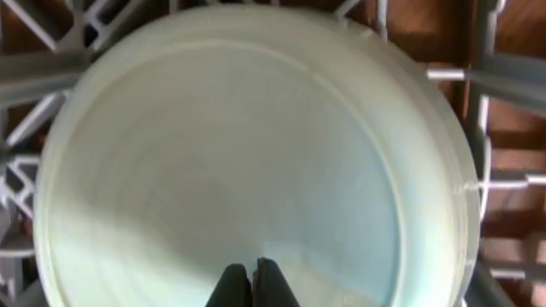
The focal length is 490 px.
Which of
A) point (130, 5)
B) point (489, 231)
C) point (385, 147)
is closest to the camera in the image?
point (385, 147)

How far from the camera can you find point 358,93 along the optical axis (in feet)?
0.336

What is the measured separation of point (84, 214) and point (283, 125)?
5.3 centimetres

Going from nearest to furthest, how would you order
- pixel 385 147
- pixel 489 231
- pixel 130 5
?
1. pixel 385 147
2. pixel 130 5
3. pixel 489 231

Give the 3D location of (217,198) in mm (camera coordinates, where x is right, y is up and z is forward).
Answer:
(-13, -10, 109)

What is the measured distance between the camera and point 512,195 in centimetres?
20.3

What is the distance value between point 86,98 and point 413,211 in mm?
78

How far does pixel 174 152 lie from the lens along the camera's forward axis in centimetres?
11.0

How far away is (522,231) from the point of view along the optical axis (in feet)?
0.679

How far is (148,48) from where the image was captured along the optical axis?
108mm

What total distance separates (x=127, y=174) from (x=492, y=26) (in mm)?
134

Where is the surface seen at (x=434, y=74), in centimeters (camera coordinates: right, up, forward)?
(5.8, 2.9, 17.8)

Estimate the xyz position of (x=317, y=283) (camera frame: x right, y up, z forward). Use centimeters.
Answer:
(1.0, -2.8, 10.8)

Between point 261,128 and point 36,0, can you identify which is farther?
point 36,0

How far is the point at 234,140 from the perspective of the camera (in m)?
0.107

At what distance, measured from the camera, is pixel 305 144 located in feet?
0.344

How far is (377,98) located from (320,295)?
44mm

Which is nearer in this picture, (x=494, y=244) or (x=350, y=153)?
(x=350, y=153)

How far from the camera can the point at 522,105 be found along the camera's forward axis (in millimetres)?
144

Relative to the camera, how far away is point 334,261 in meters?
0.107

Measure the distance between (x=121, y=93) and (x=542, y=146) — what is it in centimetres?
16.6

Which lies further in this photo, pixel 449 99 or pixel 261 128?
pixel 449 99

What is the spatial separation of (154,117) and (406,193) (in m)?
0.057
